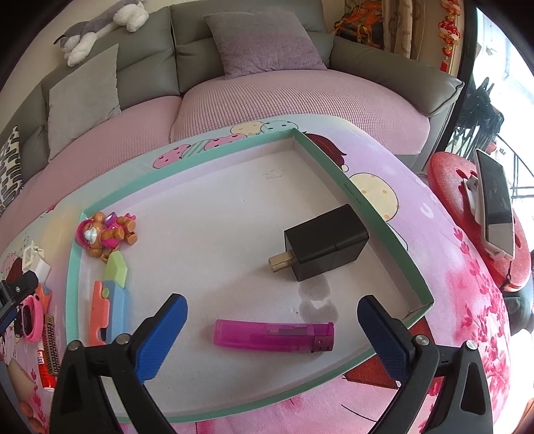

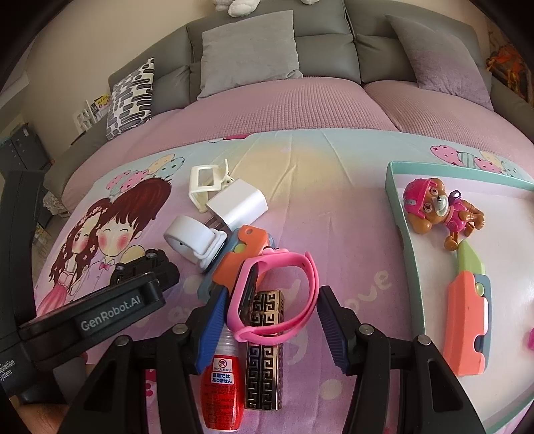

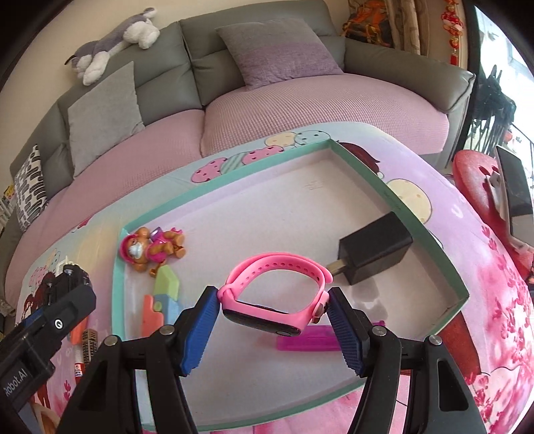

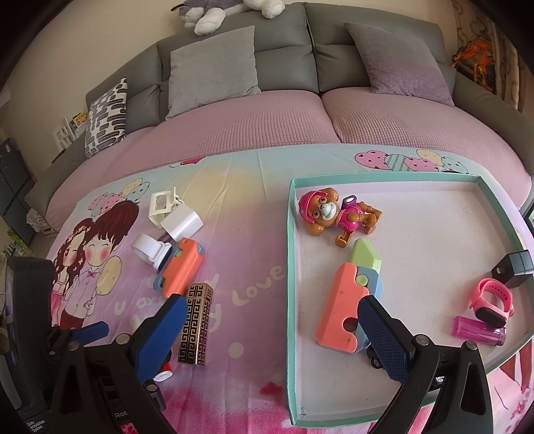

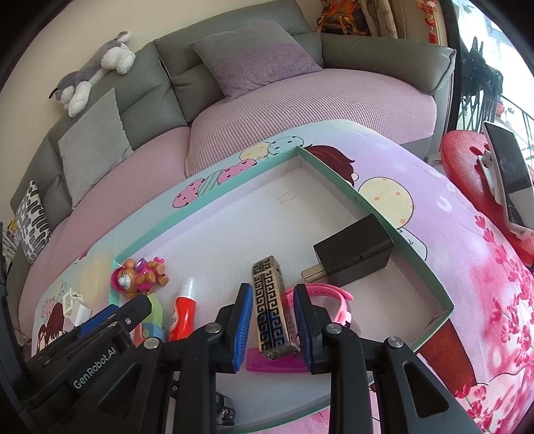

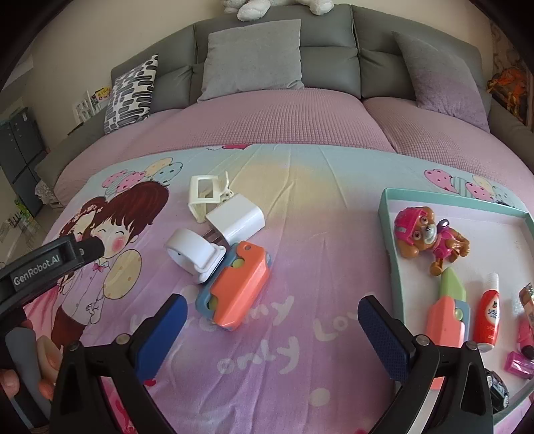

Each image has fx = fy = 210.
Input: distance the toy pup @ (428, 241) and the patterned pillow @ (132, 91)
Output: 120.8 cm
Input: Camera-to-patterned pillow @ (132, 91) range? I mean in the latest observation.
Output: 65.2 cm
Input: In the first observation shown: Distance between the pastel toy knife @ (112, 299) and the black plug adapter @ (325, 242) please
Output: 17.3 cm
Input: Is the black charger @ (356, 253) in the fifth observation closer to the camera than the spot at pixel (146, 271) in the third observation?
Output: Yes
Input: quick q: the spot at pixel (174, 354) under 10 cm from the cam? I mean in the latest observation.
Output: No
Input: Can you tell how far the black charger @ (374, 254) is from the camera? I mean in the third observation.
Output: 12.8 cm
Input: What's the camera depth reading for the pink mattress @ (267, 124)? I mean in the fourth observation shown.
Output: 43.4 cm
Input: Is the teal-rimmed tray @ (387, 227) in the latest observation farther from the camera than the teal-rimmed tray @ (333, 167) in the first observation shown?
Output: No
